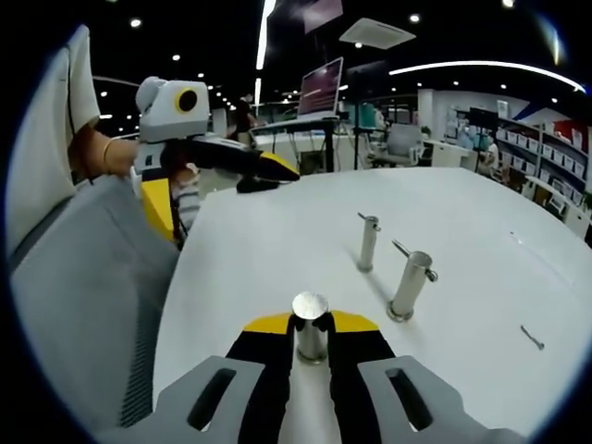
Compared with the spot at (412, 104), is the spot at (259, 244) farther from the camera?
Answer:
no
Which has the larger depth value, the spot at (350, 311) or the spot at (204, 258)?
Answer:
spot at (204, 258)
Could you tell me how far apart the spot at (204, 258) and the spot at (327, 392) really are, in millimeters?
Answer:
218
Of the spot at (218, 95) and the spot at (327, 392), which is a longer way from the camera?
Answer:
spot at (218, 95)
